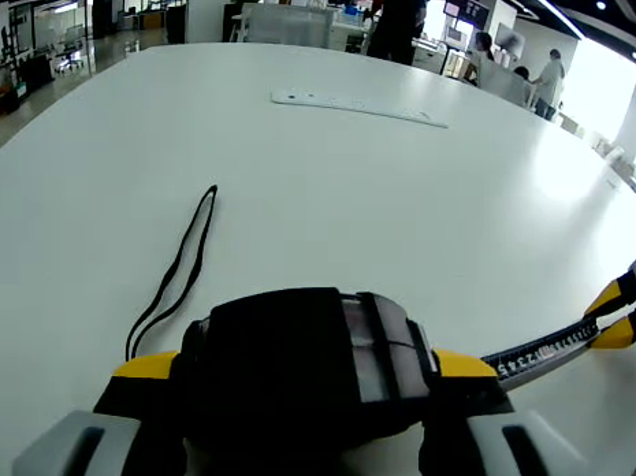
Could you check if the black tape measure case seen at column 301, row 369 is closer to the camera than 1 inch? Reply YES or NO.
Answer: NO.
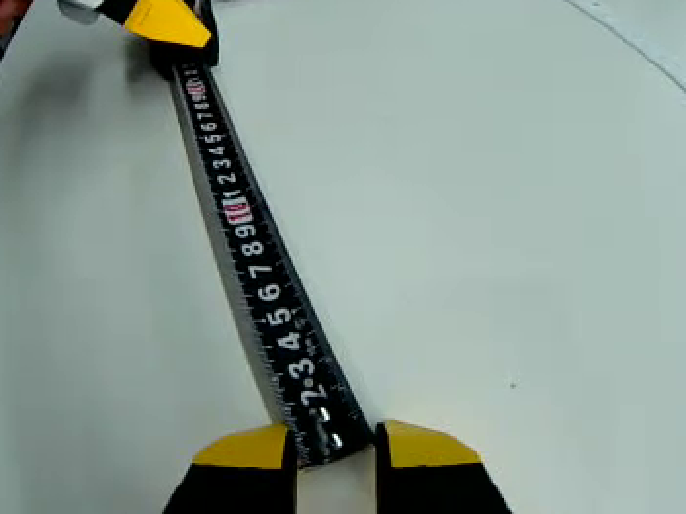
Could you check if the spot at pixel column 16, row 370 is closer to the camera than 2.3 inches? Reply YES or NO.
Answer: NO.
